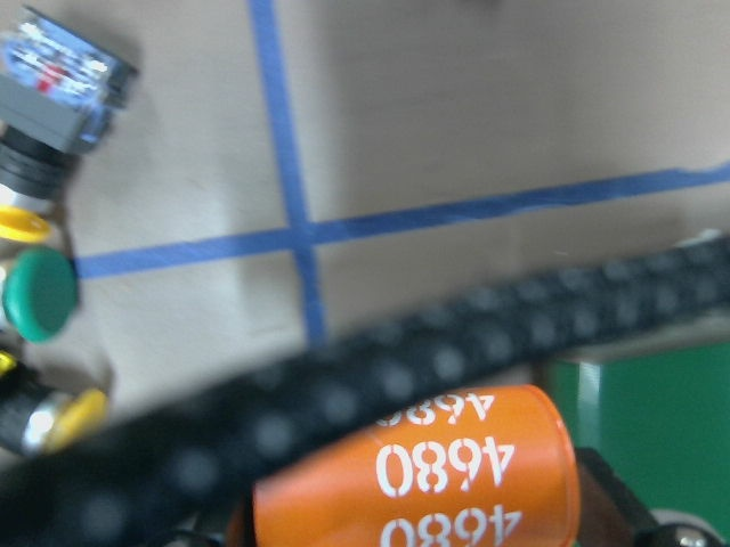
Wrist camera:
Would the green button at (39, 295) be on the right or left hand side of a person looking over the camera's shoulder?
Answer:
left
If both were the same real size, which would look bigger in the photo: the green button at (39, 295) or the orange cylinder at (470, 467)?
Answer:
the orange cylinder
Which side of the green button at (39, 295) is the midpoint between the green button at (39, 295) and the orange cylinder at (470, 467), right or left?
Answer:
right
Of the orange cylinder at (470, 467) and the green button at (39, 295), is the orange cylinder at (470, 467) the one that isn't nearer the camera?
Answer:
no
